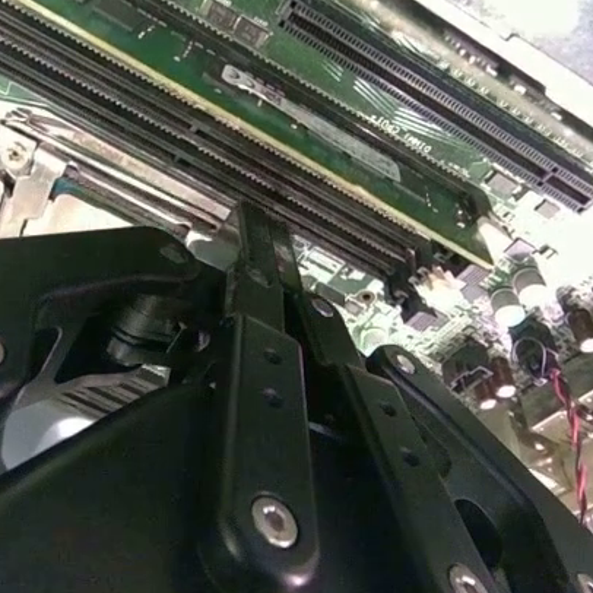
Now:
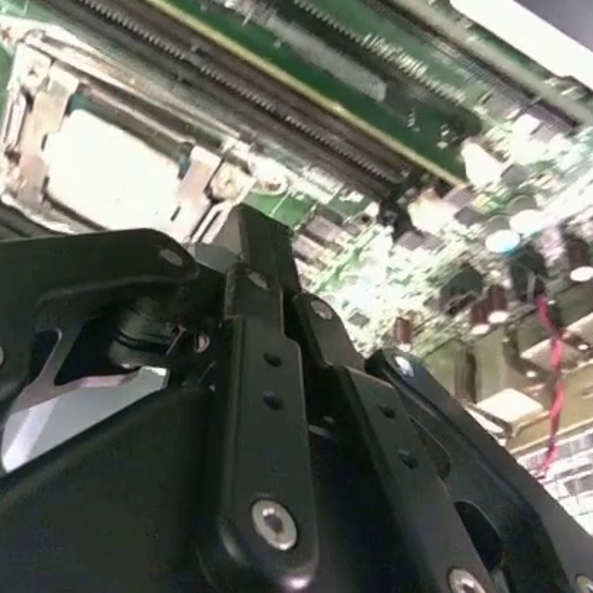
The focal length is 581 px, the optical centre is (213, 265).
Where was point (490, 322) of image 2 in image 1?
[497, 396]
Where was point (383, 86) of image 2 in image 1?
[396, 166]
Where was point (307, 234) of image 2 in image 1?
hidden
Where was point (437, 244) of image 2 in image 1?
[443, 321]
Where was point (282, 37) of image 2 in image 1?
[298, 119]
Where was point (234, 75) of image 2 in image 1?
[234, 155]
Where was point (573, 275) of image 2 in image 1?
[583, 346]
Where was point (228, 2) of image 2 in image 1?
[241, 84]
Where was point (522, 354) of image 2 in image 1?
[531, 427]
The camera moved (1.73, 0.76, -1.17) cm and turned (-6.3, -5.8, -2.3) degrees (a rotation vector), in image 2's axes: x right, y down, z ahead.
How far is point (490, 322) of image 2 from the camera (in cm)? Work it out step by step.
Match in image 1: (497, 396)
Lens distortion: small
Corrected for the turn = (497, 396) rotated by (6.3, 5.8, 2.3) degrees = (563, 348)
Shift in x = 563 - 490 = 73 px
Pixels from centre = 563 - 213 = 350 px
Depth = (focal length * move right - pixels from centre * move ahead) / shift = (581 * 1.73 - 350 * (-1.17)) / 73 = (1005.13 - (-409.5)) / 73 = 1414.63 / 73 = 19.4 cm
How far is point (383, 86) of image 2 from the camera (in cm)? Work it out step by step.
Match in image 1: (396, 166)
Lens distortion: small
Corrected for the turn = (396, 166) rotated by (6.3, 5.8, 2.3) degrees = (474, 103)
Shift in x = 474 - 383 = 91 px
Pixels from centre = 474 - 213 = 261 px
Depth = (focal length * move right - pixels from centre * move ahead) / shift = (581 * 1.73 - 261 * (-1.17)) / 91 = (1005.13 - (-305.37)) / 91 = 1310.5 / 91 = 14.4 cm
